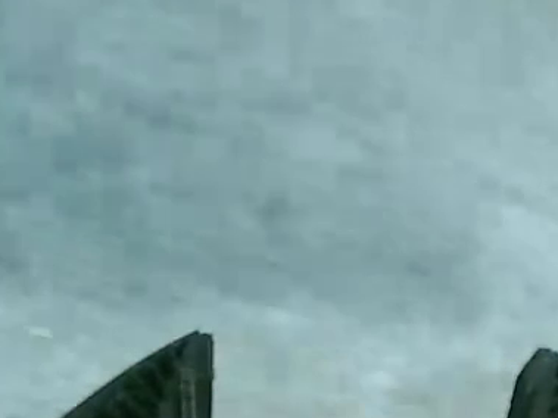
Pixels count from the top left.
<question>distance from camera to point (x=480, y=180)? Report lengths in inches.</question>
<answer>about 4.6 inches</answer>
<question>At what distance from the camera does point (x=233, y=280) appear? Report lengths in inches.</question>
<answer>about 4.9 inches</answer>
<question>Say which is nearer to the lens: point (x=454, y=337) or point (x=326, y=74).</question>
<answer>point (x=326, y=74)</answer>
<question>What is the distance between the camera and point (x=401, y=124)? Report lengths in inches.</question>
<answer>about 4.4 inches</answer>
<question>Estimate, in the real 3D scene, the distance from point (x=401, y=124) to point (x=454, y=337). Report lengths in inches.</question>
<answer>about 1.8 inches</answer>
